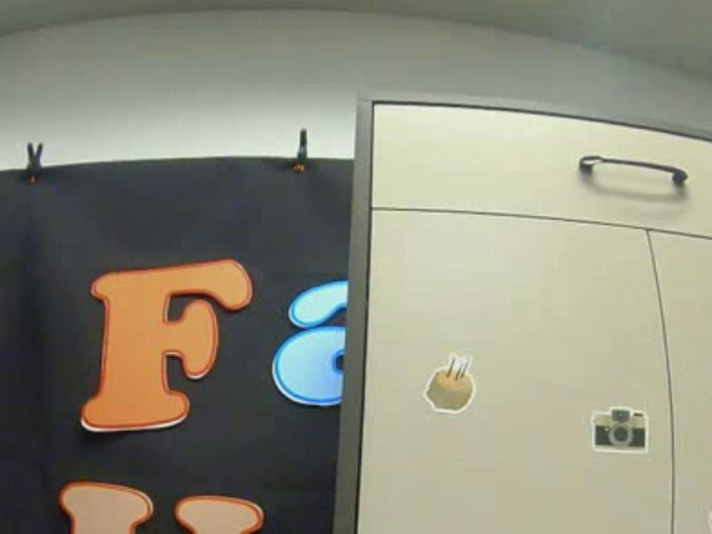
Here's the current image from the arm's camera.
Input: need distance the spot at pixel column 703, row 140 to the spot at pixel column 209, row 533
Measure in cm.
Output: Estimated: 90.8 cm.
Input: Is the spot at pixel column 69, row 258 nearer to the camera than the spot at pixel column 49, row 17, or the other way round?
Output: The spot at pixel column 69, row 258, it seems.
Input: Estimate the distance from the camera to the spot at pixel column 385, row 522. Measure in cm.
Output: It's 38.9 cm away.
